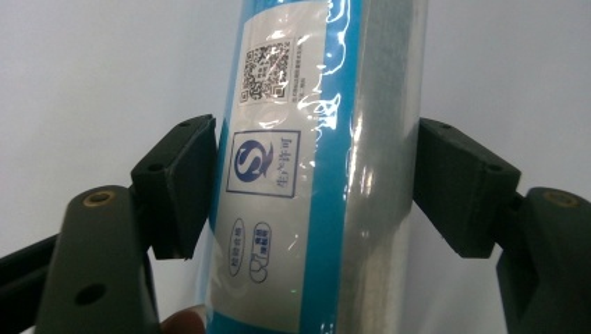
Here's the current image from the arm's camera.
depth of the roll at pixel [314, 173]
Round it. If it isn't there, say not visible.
From the lens, the roll at pixel [314, 173] is about 0.07 m away.
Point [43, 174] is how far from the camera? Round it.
The distance from the camera to point [43, 174] is 0.12 m.
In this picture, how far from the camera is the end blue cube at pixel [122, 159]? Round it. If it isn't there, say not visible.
not visible
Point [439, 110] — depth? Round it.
Measured from the camera, point [439, 110] is 0.13 m away.
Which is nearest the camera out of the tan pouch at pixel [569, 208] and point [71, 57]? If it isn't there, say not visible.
not visible
